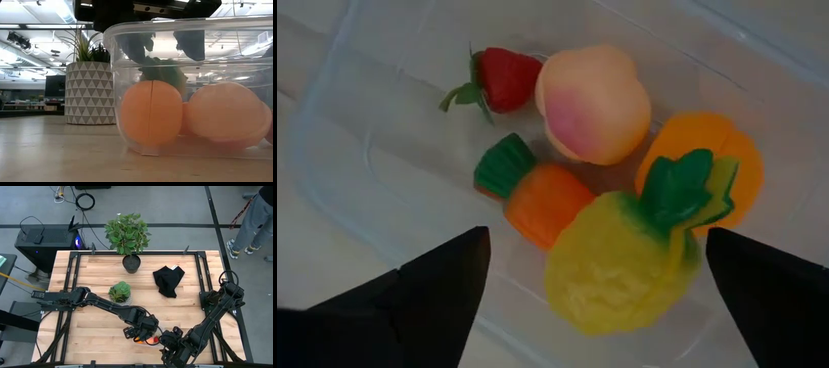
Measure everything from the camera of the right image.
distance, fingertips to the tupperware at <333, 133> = 186 millimetres.
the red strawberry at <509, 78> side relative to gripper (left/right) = Left.
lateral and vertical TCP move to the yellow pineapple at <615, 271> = Right by 4 millimetres, down by 7 millimetres.
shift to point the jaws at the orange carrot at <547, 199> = Left by 21 millimetres, up by 0 millimetres.
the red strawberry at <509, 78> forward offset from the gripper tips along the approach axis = 66 millimetres.
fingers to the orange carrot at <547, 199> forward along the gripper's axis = 39 millimetres.
